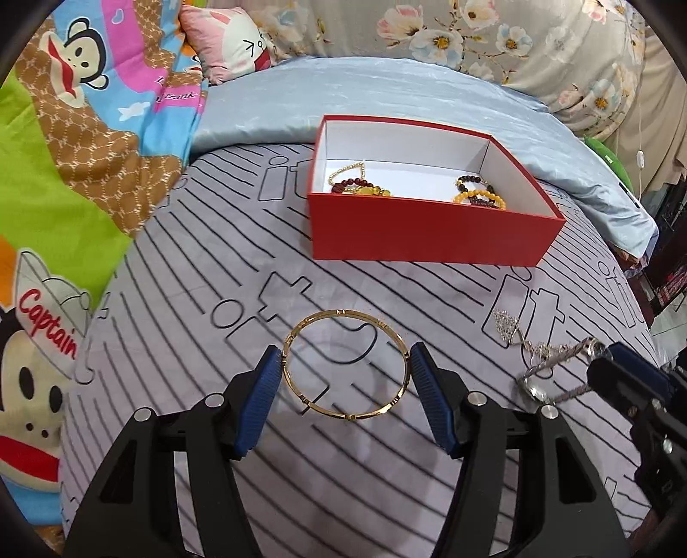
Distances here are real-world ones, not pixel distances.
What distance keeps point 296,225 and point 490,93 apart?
0.98 meters

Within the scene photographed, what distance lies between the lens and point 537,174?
34.0 centimetres

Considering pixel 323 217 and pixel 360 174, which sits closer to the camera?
pixel 323 217

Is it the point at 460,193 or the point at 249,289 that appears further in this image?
the point at 460,193

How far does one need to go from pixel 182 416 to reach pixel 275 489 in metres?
0.09

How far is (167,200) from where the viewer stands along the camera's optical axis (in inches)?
10.73

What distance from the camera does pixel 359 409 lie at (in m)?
0.15

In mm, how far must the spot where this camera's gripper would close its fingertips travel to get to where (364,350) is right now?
45

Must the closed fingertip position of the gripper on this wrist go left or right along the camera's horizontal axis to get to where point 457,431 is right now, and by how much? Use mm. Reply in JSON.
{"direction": "right", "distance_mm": 34}

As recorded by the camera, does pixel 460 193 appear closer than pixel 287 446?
No

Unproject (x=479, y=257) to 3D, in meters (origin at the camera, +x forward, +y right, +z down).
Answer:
(0.213, 0.121, -0.019)

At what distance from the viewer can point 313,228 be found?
190 millimetres

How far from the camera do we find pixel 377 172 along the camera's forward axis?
1.005 ft

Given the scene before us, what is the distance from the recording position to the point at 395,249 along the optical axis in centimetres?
20.7

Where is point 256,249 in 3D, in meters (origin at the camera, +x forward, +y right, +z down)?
(0.223, -0.076, -0.026)

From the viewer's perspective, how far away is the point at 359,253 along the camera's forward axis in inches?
8.32

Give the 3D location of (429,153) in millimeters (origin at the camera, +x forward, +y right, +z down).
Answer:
(312, 114, -166)

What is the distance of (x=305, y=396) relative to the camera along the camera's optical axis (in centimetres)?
15.1

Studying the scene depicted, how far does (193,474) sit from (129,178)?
1.353 ft

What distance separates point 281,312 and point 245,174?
0.691 ft

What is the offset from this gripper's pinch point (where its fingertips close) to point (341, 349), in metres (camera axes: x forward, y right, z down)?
(0.041, -0.001, 0.012)

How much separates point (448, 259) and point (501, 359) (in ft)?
0.31

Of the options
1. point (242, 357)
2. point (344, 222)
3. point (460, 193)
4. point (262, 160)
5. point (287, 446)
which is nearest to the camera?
point (287, 446)

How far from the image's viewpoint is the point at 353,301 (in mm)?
194

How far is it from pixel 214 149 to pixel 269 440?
412mm

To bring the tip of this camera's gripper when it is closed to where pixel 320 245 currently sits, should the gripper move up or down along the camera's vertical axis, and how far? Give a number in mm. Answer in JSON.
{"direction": "up", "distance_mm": 60}

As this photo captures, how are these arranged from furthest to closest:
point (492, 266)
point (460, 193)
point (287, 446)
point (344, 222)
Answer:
point (460, 193), point (492, 266), point (344, 222), point (287, 446)
